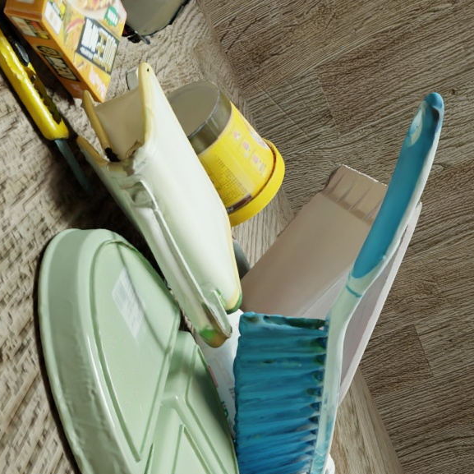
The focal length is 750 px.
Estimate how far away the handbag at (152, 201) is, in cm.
52.0
